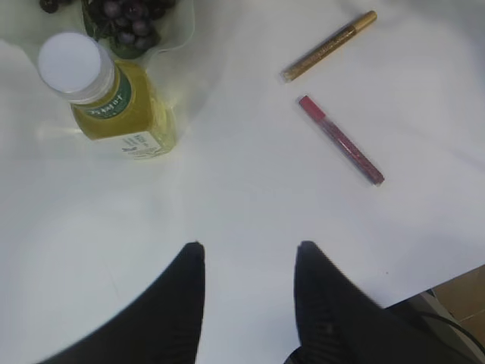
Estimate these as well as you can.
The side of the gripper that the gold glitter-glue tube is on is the right.
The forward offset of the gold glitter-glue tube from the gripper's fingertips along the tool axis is 36.4 cm.
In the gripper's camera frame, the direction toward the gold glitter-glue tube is up.
